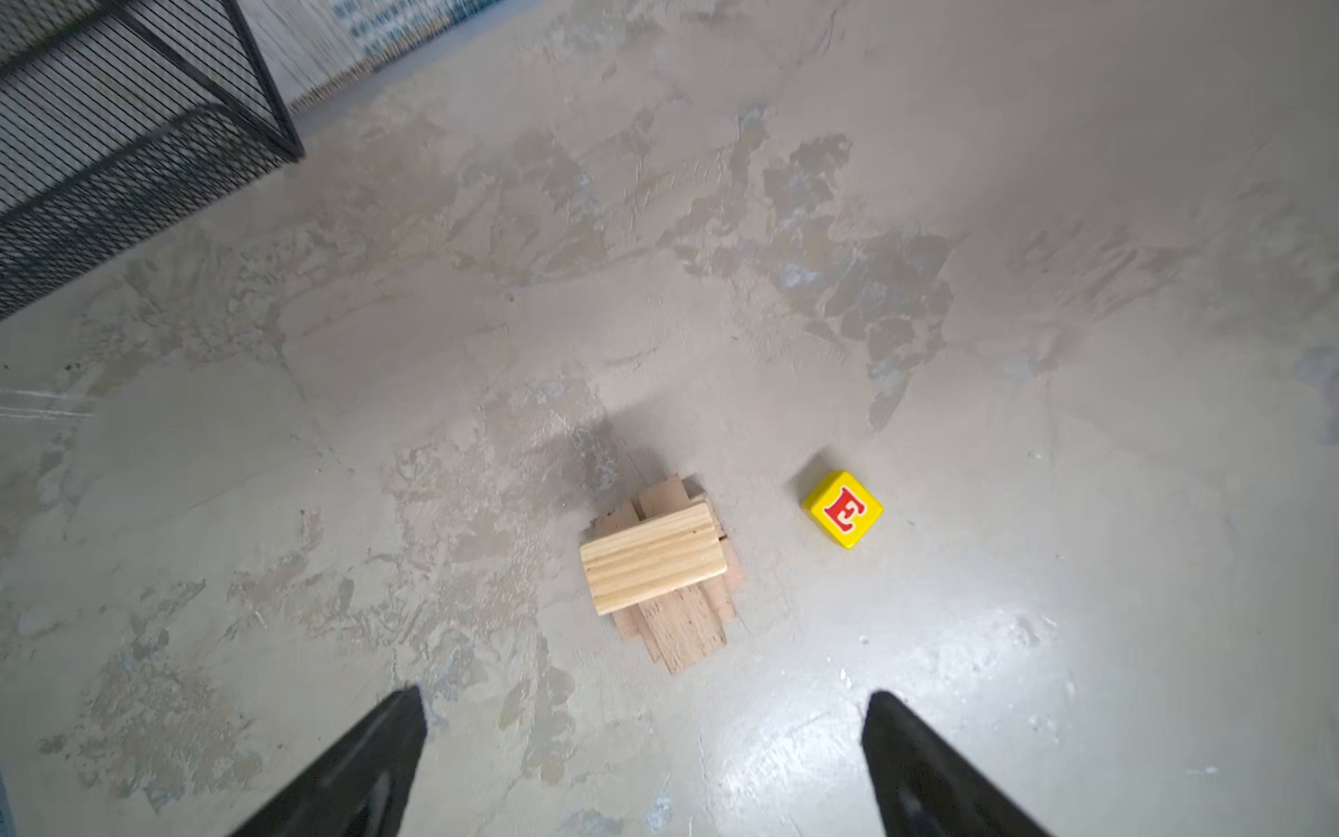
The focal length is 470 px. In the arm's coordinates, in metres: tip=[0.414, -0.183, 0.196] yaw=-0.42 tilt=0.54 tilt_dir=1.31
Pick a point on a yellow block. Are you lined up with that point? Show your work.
Yellow block: at (844, 507)
Going straight down, the gripper lands at: (662, 550)
Offset right in the image ≈ 0.095 m
Offset up in the image ≈ 0.011 m
Image right, in the arm's axes = (cos(yaw), sin(yaw)) = (cos(-0.42), sin(-0.42)) = (0.913, -0.408)
Image up, in the arm's axes = (-sin(yaw), cos(yaw)) = (0.408, 0.913)
Move = offset right × image right + offset up × image up = 0.095 × (0.913, -0.408) + 0.011 × (0.408, 0.913) = (0.091, -0.029) m
Target = tip + move = (0.414, -0.183) + (0.091, -0.029) = (0.505, -0.212) m
Distance to move = √(0.091² + (-0.029)²) = 0.096 m
Lined up (within 0.02 m)? 0.096 ≥ 0.02, so no
